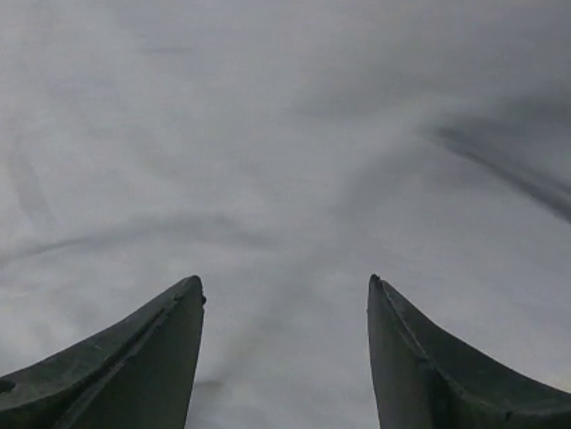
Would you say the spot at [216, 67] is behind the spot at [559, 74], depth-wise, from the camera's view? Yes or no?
yes
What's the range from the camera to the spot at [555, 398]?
64 mm
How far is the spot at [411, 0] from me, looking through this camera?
169 mm
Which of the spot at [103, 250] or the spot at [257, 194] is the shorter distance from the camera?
the spot at [257, 194]
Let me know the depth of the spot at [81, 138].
234 mm
